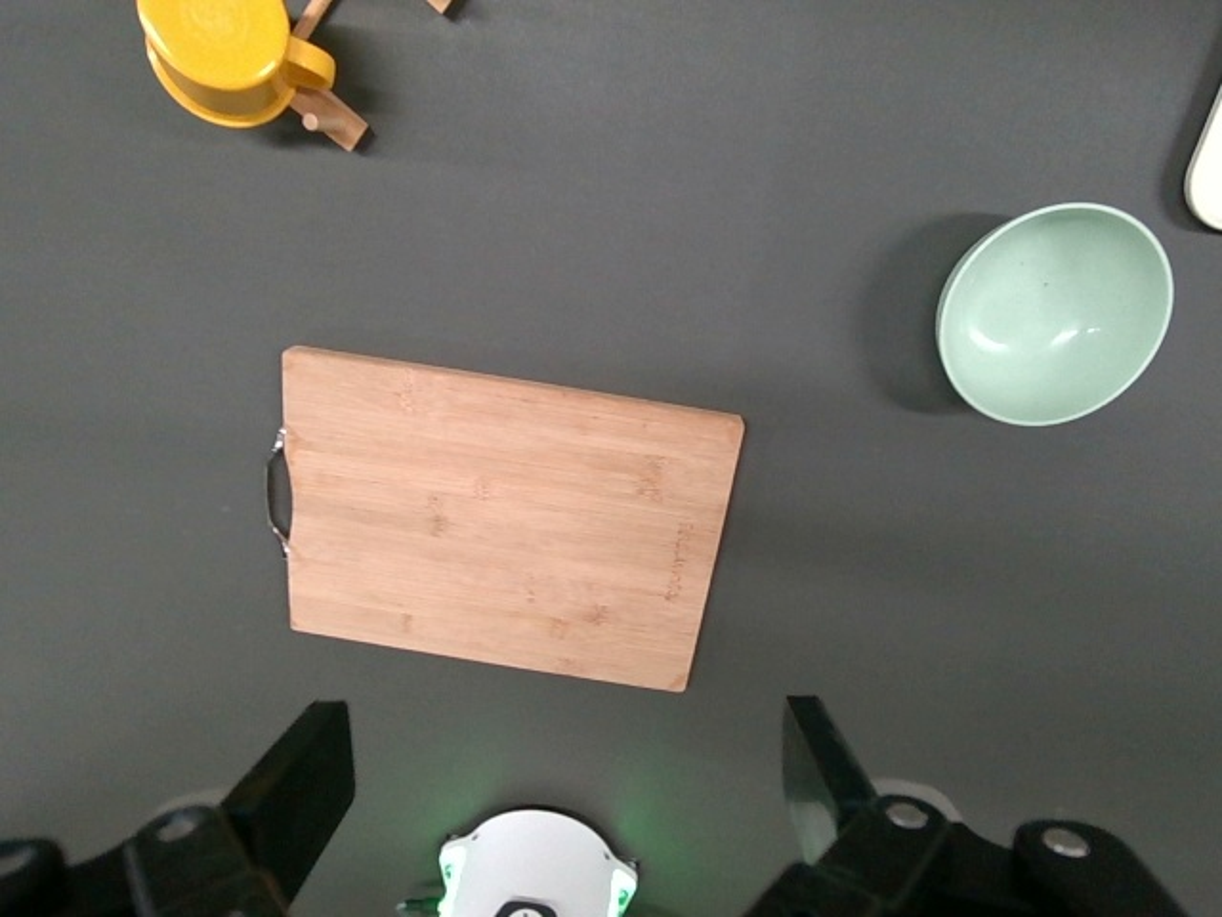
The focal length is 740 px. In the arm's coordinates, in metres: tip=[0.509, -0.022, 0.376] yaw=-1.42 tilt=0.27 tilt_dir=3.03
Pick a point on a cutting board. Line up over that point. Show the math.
Cutting board: pixel (520, 524)
Spot straight below the gripper: (638, 369)
Offset right in the picture: about -0.089 m
Offset up in the picture: about -0.116 m
Picture right, in the arm's axes = (cos(yaw), sin(yaw)) = (cos(-1.42), sin(-1.42)) = (0.150, -0.989)
Picture up, in the arm's axes = (-sin(yaw), cos(yaw)) = (0.989, 0.150)
Move = offset right * picture right + offset up * picture up = -0.089 * (0.150, -0.989) + (-0.116) * (0.989, 0.150) = (-0.128, 0.071) m
Goal = tip + move = (0.509, -0.022) + (-0.128, 0.071) = (0.381, 0.049) m
Distance to move = sqrt((-0.128)^2 + 0.071^2) = 0.146 m
Lined up already (within 0.02 m)? 0.146 >= 0.02, so no
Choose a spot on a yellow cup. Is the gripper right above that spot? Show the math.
Yellow cup: pixel (226, 58)
Spot straight below the gripper: (638, 369)
Offset right in the picture: about -0.201 m
Offset up in the picture: about 0.185 m
Picture right, in the arm's axes = (cos(yaw), sin(yaw)) = (cos(-1.42), sin(-1.42)) = (0.150, -0.989)
Picture up, in the arm's axes = (-sin(yaw), cos(yaw)) = (0.989, 0.150)
Move = offset right * picture right + offset up * picture up = -0.201 * (0.150, -0.989) + 0.185 * (0.989, 0.150) = (0.153, 0.227) m
Goal = tip + move = (0.509, -0.022) + (0.153, 0.227) = (0.662, 0.205) m
Distance to move = sqrt(0.153^2 + 0.227^2) = 0.274 m
Lined up (within 0.02 m)? 0.274 >= 0.02, so no
